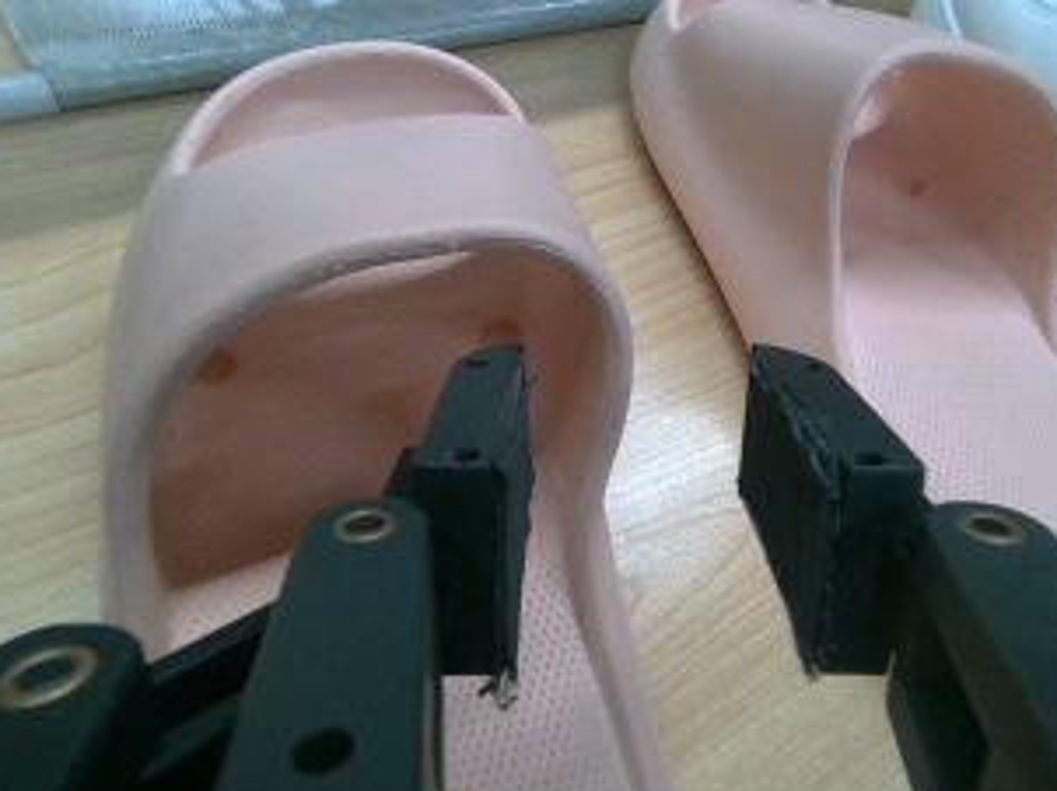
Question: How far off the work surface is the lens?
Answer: ~165 millimetres

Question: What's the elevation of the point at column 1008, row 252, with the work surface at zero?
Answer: ~32 millimetres

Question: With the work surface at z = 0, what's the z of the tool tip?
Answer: ~80 millimetres

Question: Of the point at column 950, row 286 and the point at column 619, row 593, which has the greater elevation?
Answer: The point at column 950, row 286

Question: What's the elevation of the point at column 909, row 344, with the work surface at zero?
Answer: ~28 millimetres

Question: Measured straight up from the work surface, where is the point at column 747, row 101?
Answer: ~48 millimetres

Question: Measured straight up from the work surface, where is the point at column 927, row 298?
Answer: ~23 millimetres

